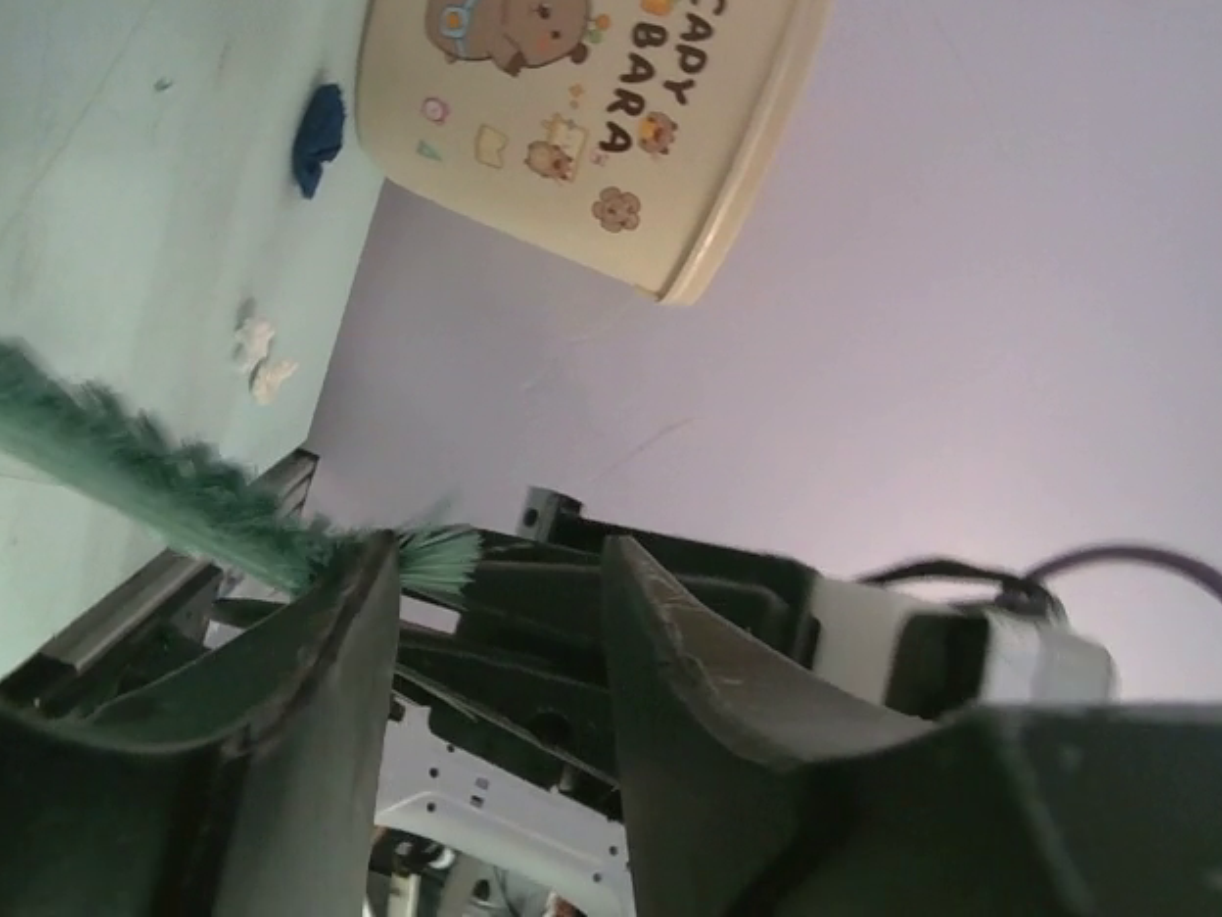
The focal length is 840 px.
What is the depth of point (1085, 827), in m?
0.031
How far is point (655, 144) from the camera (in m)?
0.476
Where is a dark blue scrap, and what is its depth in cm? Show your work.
Position in the image: (316, 147)
Edge pixels: (302, 188), (338, 86)
Span in the image = √((338 − 302)² + (188 − 86)²) = 108 px
True span ≈ 5.8 cm
Distance = focal length × true span / span in the image = 840 × 5.8 / 108 = 45.1 cm
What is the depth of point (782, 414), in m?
0.731
